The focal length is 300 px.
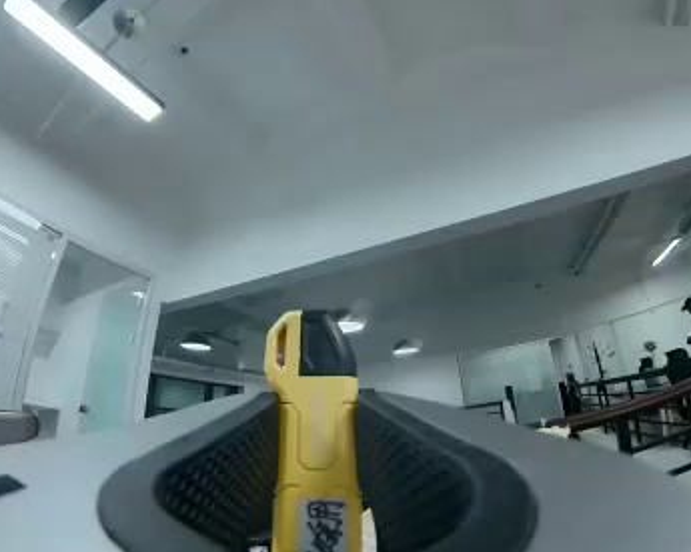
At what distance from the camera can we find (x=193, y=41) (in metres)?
1.882

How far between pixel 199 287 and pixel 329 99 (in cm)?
217.5

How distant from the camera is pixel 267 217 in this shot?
2567mm

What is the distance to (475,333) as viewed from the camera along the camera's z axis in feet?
22.526

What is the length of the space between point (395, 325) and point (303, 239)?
19.060ft

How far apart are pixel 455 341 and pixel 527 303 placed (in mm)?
1865

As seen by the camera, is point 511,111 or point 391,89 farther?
point 391,89

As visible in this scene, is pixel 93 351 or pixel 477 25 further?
pixel 93 351

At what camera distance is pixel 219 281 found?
2.526 m

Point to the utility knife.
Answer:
[317, 539]

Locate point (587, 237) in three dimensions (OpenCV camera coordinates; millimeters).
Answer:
(4547, -636, 4910)

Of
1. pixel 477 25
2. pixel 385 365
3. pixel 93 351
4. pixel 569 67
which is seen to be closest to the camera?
pixel 569 67

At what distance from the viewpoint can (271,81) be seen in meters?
2.346

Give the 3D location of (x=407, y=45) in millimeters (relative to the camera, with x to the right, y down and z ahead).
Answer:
(575, -1967, 2173)

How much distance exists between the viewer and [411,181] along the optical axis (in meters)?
2.036

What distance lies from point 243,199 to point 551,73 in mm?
2919

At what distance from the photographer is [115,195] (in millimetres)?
2544

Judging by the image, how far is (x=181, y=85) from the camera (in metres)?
2.194
